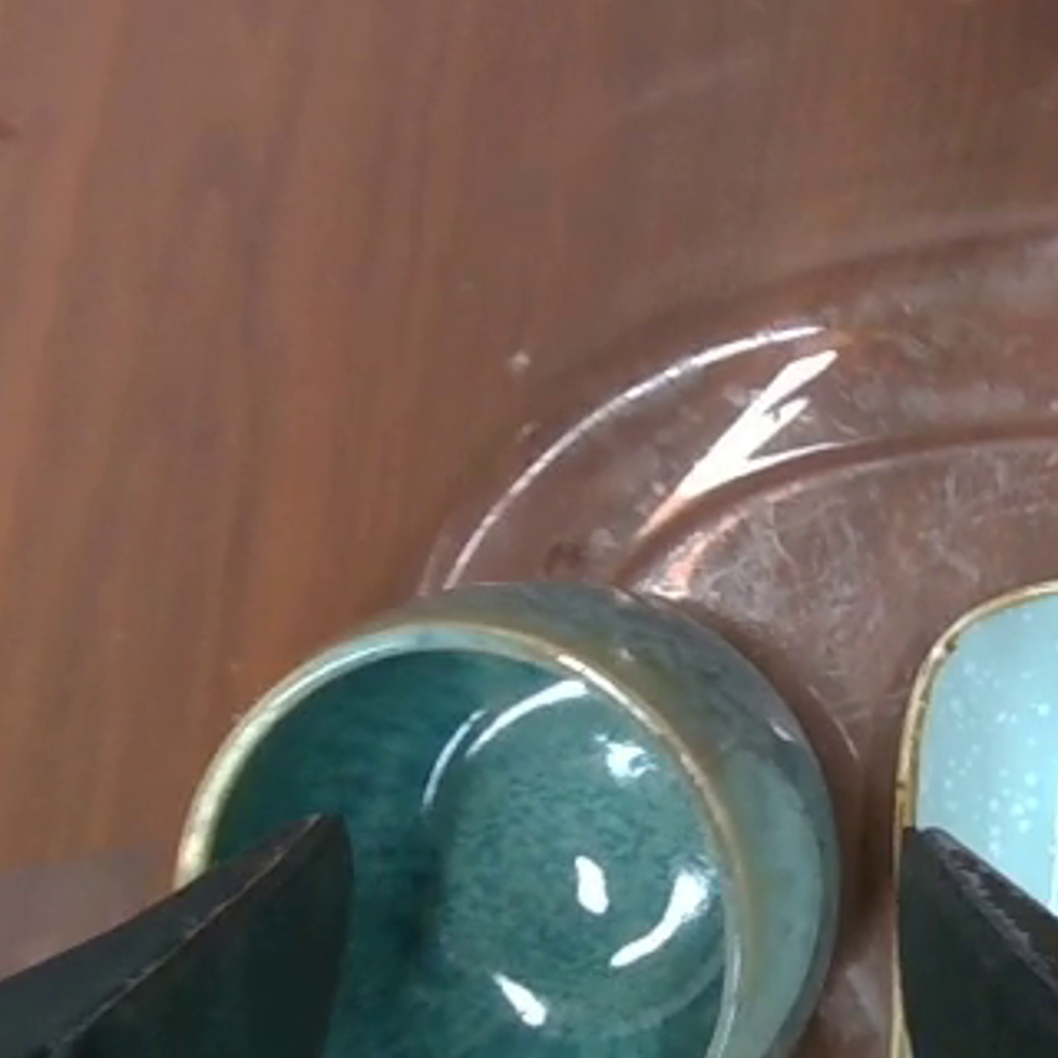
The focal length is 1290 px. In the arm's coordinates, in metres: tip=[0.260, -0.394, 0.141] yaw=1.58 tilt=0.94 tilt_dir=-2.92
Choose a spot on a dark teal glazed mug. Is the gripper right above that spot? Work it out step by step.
Dark teal glazed mug: pixel (583, 801)
Where the gripper would land: (703, 832)
Offset right in the picture ≈ -0.042 m
Offset up in the picture ≈ -0.001 m
Picture right, in the arm's axes = (cos(yaw), sin(yaw)) = (cos(1.58), sin(1.58)) = (-0.009, 1.000)
Picture up, in the arm's axes = (-sin(yaw), cos(yaw)) = (-1.000, -0.009)
Move = offset right × picture right + offset up × picture up = -0.042 × (-0.009, 1.000) + (-0.001) × (-1.000, -0.009) = (0.001, -0.042) m
Target = tip + move = (0.260, -0.394) + (0.001, -0.042) = (0.261, -0.436) m
Length of the move = √(0.001² + (-0.042)²) = 0.042 m
Lined up (within 0.02 m)? 0.042 ≥ 0.02, so no
